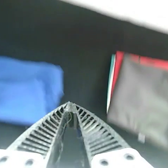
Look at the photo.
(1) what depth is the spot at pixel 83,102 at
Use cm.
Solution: The depth is 36.7 cm.
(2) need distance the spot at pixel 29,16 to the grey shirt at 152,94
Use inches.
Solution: Best guess: 14.1 in.
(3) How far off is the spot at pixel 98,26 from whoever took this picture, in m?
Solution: It's about 0.438 m away.
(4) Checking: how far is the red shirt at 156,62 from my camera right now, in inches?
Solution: The red shirt at 156,62 sits about 14.6 in away.
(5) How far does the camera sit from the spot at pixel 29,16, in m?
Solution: Its depth is about 0.413 m.
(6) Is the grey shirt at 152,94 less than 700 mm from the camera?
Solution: yes
